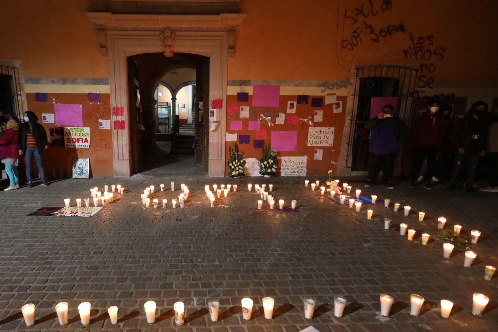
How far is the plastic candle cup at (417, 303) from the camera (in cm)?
316.8
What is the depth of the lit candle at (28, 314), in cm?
301.2
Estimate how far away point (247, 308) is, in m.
3.117
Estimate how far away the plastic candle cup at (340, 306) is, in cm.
313.7
